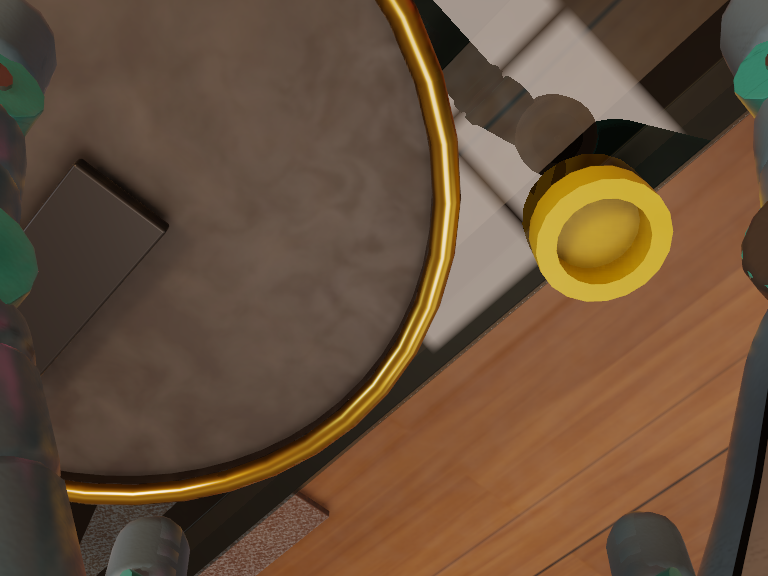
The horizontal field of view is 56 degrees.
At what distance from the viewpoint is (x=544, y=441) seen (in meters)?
1.108

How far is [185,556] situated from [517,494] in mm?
1080

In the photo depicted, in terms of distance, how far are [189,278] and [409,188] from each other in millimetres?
147

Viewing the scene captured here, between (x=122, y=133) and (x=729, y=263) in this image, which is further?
(x=729, y=263)

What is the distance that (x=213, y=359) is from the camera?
0.473m

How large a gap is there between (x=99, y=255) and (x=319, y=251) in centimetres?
12.6

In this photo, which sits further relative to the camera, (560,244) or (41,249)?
(560,244)

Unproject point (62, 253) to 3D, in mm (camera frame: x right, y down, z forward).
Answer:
(-184, -20, 412)

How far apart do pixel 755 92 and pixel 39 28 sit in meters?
0.087

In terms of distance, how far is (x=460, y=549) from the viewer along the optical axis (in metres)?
1.220

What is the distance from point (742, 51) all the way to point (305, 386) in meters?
0.421

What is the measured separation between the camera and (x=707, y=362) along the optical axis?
3.416 feet

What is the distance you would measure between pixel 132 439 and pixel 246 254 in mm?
172

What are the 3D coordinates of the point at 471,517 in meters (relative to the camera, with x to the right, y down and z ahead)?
(0.144, 0.378, 1.184)

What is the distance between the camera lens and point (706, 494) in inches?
45.98

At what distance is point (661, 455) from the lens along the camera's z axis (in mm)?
1126

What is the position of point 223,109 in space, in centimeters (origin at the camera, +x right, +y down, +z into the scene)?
(-8.8, -9.8, 39.4)

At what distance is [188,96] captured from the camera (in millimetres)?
390

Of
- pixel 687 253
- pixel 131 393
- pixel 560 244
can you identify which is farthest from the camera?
pixel 687 253

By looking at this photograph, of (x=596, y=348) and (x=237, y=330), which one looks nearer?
(x=237, y=330)

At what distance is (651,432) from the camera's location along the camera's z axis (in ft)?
3.619

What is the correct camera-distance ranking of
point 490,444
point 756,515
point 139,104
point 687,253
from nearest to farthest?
point 756,515 < point 139,104 < point 687,253 < point 490,444

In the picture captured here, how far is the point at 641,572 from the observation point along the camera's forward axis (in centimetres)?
13.7
